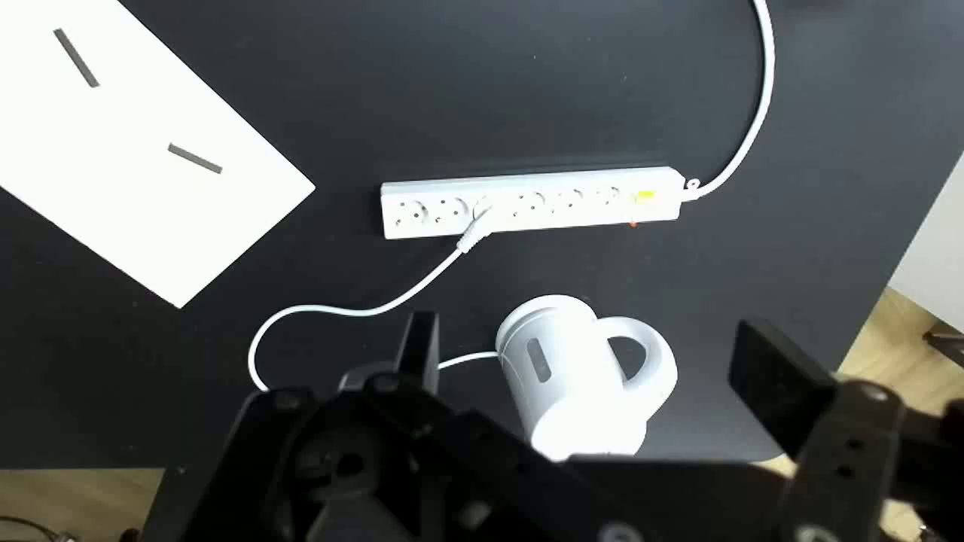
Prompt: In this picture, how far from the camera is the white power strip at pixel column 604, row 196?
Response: 60.2 cm.

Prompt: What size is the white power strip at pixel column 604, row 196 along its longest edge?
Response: 32.3 cm.

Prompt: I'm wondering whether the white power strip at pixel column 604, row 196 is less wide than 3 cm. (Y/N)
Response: N.

